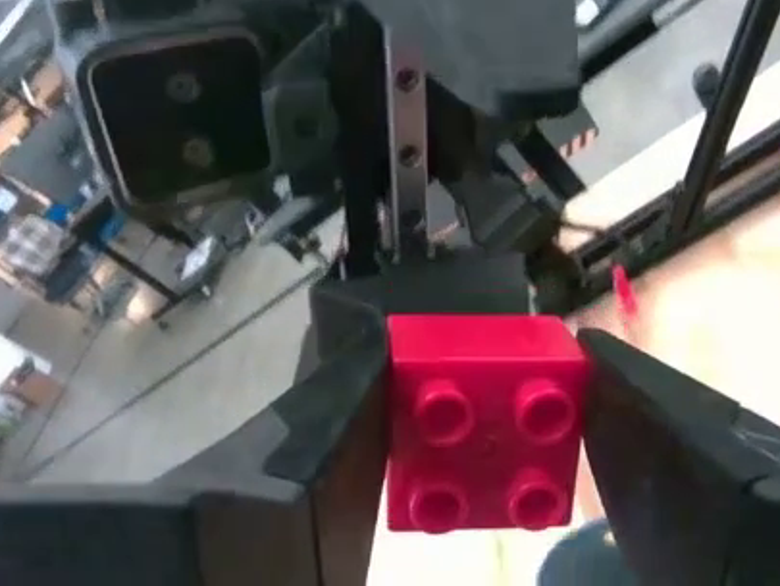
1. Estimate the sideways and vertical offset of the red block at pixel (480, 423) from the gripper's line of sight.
Left by 2 millimetres and down by 2 millimetres.
